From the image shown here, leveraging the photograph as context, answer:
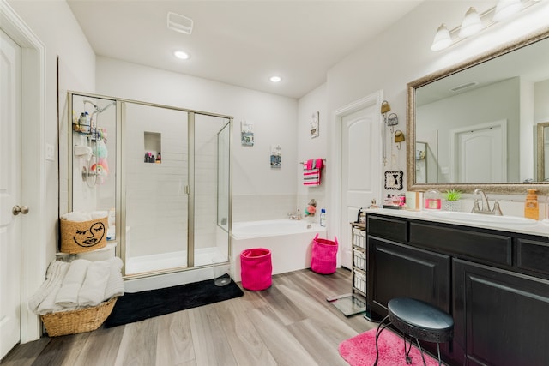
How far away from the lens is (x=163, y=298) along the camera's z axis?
210 centimetres

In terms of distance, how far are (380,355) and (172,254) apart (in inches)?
94.7

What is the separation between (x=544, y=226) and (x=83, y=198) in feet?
11.1

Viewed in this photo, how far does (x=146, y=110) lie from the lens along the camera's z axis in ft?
8.87

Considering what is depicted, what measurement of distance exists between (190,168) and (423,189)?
2386 millimetres

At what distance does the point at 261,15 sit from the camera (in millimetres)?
2053

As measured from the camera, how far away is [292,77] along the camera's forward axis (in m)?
3.22

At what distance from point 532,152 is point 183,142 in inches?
123

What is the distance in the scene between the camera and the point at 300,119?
12.8ft

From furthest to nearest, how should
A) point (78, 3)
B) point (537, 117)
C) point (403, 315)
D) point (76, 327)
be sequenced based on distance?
point (78, 3)
point (76, 327)
point (537, 117)
point (403, 315)

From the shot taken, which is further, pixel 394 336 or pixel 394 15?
pixel 394 15

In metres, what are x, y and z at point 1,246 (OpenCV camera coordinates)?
(-1.63, 0.38, 1.32)

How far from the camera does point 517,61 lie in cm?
141

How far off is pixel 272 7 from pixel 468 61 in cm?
162

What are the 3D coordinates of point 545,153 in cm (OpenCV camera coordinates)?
(160, -17, 130)

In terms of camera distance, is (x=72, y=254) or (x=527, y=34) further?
(x=72, y=254)

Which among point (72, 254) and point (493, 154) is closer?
point (493, 154)

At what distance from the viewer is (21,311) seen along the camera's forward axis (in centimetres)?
147

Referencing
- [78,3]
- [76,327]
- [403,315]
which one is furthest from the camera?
[78,3]

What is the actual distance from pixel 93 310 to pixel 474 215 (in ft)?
8.90

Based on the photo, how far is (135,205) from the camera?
2785 millimetres

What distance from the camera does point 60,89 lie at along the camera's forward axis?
71.6 inches

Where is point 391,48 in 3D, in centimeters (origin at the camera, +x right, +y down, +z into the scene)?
(114, -132, 216)
